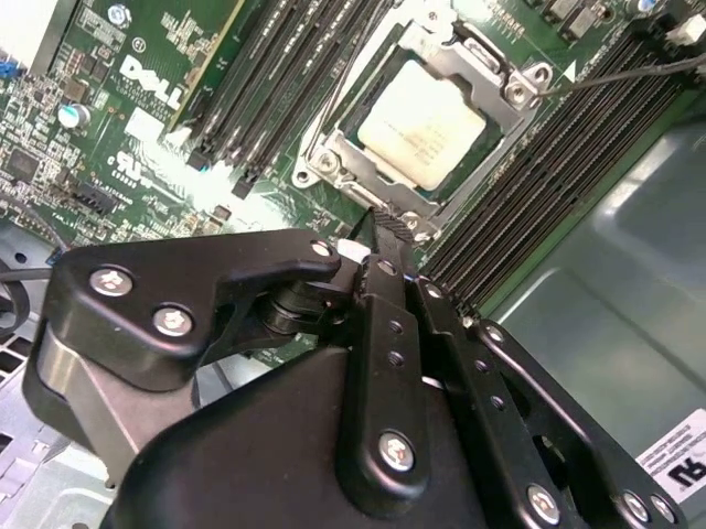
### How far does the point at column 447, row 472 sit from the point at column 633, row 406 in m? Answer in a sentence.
That's roughly 0.102m.

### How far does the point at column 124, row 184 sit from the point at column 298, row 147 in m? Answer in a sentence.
That's roughly 0.080m.

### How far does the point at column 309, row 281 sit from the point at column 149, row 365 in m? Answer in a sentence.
That's roughly 0.052m.

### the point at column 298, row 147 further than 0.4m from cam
No

